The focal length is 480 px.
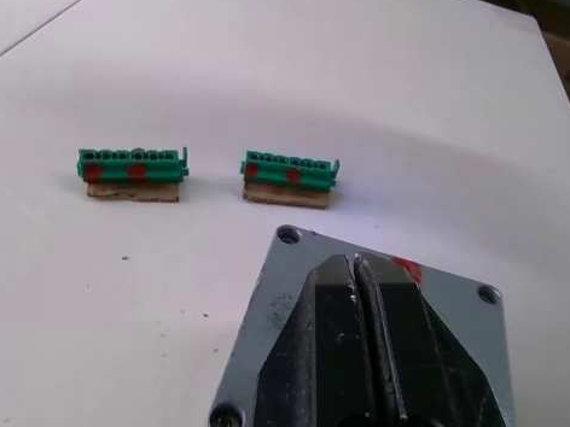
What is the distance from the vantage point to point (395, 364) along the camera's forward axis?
0.062 metres

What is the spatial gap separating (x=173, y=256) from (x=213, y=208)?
35 millimetres

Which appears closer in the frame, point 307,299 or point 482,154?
point 307,299

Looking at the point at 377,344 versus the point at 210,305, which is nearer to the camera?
the point at 377,344

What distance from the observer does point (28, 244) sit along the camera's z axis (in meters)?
0.201

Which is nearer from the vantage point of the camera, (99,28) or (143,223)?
(143,223)

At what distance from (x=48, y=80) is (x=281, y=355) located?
271 millimetres

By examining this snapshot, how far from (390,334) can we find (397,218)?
192 millimetres

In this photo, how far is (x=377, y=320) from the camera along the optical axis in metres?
0.070

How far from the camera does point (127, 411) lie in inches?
6.29

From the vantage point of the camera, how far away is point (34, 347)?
6.68 inches

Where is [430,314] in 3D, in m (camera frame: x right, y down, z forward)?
(0.022, 0.015, 0.071)

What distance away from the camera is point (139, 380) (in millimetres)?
168

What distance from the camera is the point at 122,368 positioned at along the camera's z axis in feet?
0.558

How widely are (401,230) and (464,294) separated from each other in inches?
3.88

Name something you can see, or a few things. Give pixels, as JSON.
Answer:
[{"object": "lid", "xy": [283, 305]}]

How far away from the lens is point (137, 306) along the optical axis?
0.620 feet

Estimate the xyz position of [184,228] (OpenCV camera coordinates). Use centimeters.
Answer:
(-4.6, 0.7, 22.3)
